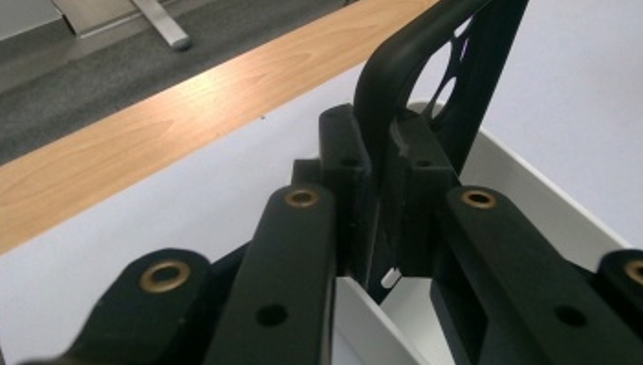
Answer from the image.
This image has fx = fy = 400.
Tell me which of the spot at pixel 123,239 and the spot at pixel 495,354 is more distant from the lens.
spot at pixel 123,239
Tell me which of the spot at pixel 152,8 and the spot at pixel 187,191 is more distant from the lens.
spot at pixel 152,8
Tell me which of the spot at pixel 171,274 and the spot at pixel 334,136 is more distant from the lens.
spot at pixel 334,136
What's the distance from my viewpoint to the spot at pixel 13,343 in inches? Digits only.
8.8
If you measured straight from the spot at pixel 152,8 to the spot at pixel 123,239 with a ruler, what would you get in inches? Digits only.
58.8
